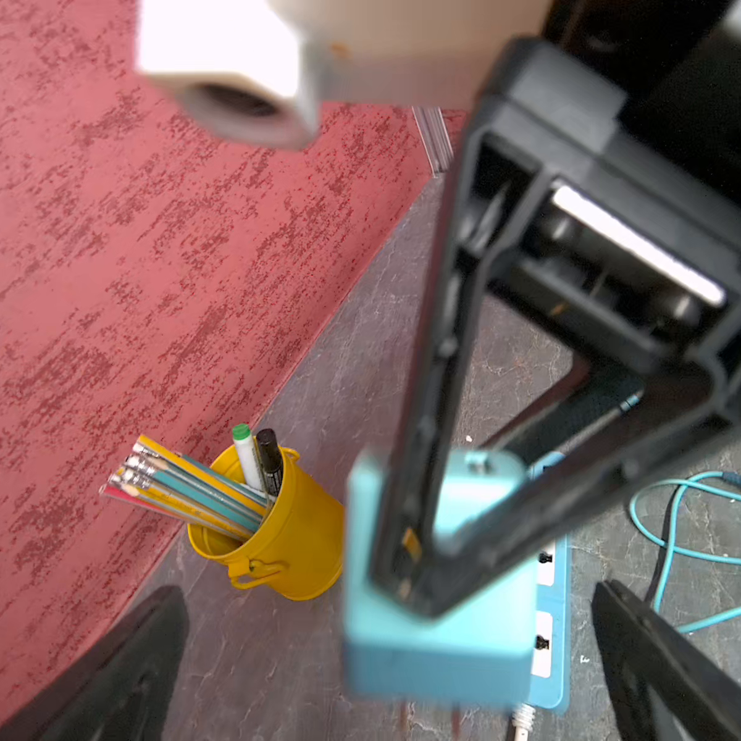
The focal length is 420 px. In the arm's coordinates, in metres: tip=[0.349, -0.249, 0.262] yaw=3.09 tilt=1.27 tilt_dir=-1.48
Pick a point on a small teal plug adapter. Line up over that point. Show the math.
Small teal plug adapter: pixel (434, 654)
Where the gripper would land: (388, 602)
Offset right in the image ≈ 0.012 m
Offset up in the image ≈ -0.011 m
Image right, in the arm's axes = (cos(yaw), sin(yaw)) = (cos(3.09), sin(3.09)) = (-0.999, 0.052)
Image up, in the arm's axes = (-sin(yaw), cos(yaw)) = (-0.052, -0.999)
Move = offset right · image right + offset up · image up = 0.012 · (-0.999, 0.052) + (-0.011) · (-0.052, -0.999) = (-0.011, 0.012) m
New position = tip + move = (0.349, -0.249) + (-0.011, 0.012) = (0.338, -0.237) m
Distance to move = √((-0.011)² + 0.012²) = 0.016 m
Lined up before the move (within 0.02 m)? 0.016 < 0.02, so yes
